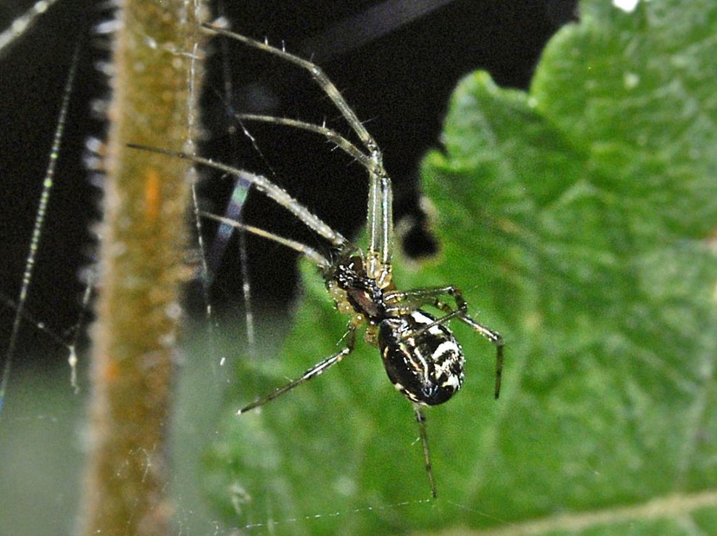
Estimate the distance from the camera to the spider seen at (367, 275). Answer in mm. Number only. 33
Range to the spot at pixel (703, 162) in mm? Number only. 30
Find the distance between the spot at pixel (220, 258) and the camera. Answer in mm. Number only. 36
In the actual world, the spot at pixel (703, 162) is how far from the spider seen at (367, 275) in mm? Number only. 10
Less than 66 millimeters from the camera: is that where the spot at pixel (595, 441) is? yes
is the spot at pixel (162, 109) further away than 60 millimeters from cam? no
